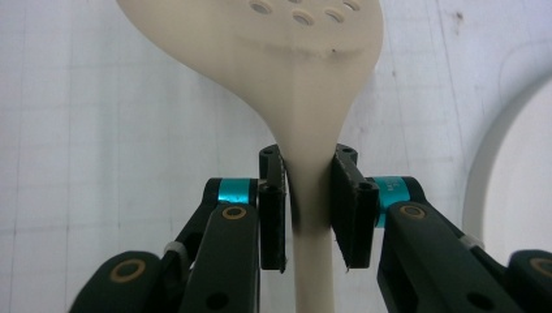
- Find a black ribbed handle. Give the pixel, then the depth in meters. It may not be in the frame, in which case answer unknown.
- unknown
